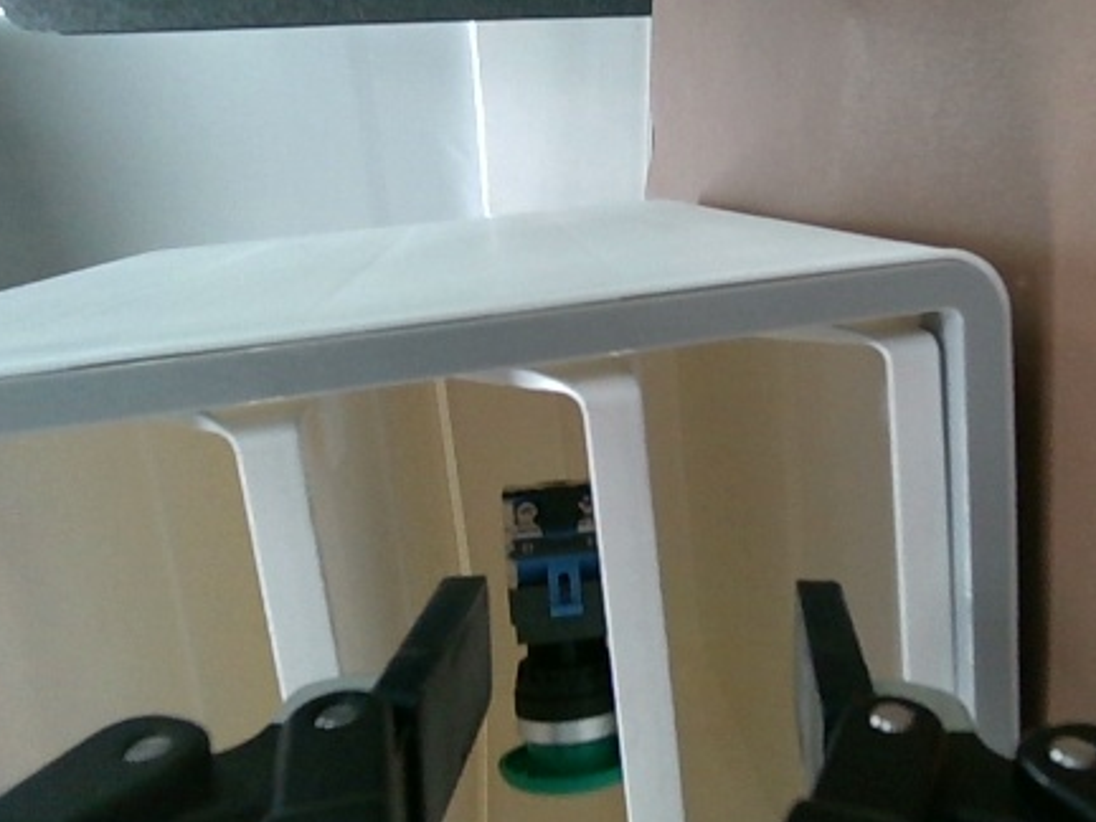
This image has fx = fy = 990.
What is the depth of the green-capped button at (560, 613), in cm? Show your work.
True size ≈ 7.8 cm
Endpoints: (560, 483), (560, 795)
Size in pixels = 795 − 483 = 312 px
Depth = focal length × true size / size in pixels = 990 × 7.8 / 312 = 24.8 cm
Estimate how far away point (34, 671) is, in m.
0.21
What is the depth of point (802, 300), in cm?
20.1
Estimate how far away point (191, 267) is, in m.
0.36
